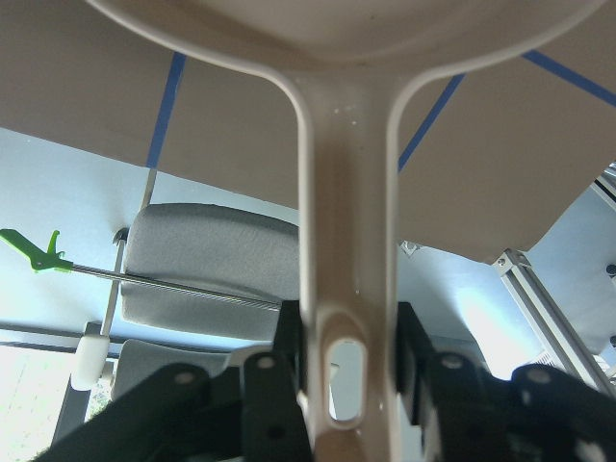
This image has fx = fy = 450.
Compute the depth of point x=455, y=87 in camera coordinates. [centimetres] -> 44.5 centimetres
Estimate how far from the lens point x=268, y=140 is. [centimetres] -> 46.1 centimetres
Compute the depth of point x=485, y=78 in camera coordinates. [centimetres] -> 44.2 centimetres
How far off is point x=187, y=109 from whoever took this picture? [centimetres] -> 42.1 centimetres
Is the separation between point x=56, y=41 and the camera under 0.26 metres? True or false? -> False
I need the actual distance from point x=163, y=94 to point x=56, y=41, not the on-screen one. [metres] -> 0.091 metres
